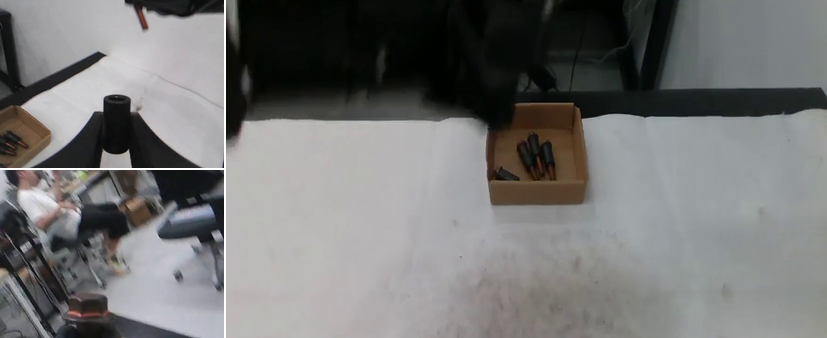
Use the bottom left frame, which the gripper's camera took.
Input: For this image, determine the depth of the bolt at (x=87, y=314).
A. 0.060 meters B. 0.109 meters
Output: B.
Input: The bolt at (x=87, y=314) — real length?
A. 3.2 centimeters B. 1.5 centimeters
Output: B.
